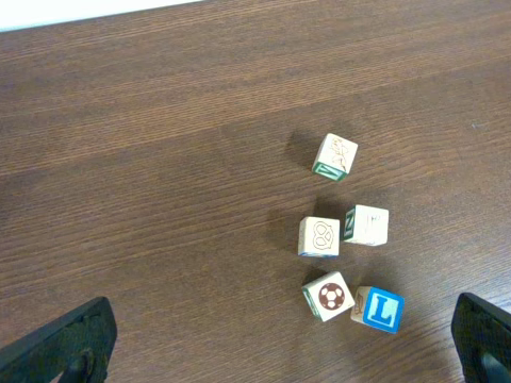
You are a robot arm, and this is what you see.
Query: Ignoring left-right and up-down, how far ahead of the fingers along the gripper's pointing direction is the blue-and-white-topped block at (378, 307)? Measure in inches. Round it. Reply in plain English.
Result: The gripper's remaining advance to be level with the blue-and-white-topped block at (378, 307) is 6 inches.
Query: Could you work out how far sideways the hand has to go to line up with the blue-and-white-topped block at (378, 307)? Measure in inches. Round it. Reply in plain English.
Result: The arm's lateral step to align the jaws with the blue-and-white-topped block at (378, 307) is 3 inches right.
